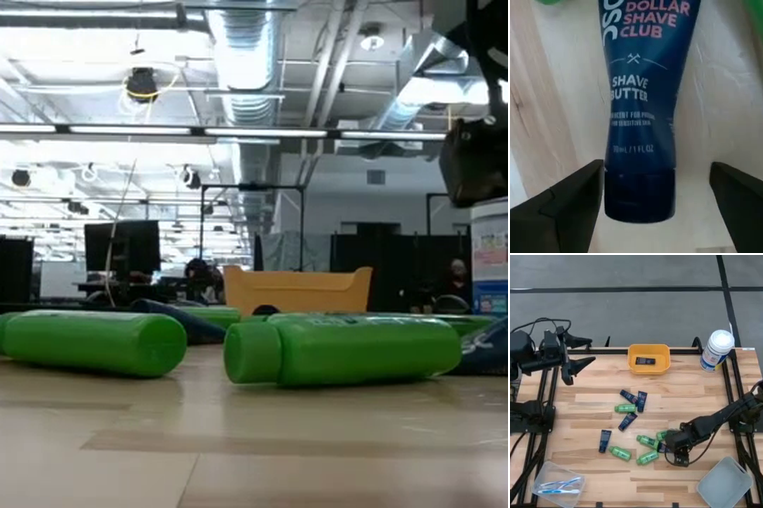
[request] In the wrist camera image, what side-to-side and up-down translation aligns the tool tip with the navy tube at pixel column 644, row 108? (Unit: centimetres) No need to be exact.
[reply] 1 centimetre to the left, then 3 centimetres up
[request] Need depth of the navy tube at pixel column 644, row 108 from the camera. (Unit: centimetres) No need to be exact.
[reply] 8 centimetres
